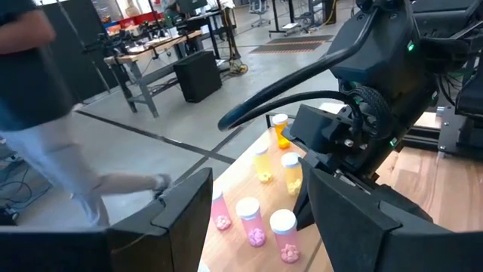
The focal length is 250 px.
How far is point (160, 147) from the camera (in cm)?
260.6
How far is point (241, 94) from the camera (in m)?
3.35
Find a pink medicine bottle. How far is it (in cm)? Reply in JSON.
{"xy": [220, 215], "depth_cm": 31.9}
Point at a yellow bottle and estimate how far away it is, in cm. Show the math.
Position in the image: (281, 118)
Edges: (280, 114), (282, 148)
Size in the image = sqrt((282 - 280)**2 + (148 - 114)**2) = 34 px
Actual size ~ 6.3 cm
Distance = focal length * actual size / size in the image = 250 * 6.3 / 34 = 46.3 cm
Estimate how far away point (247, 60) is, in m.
4.58
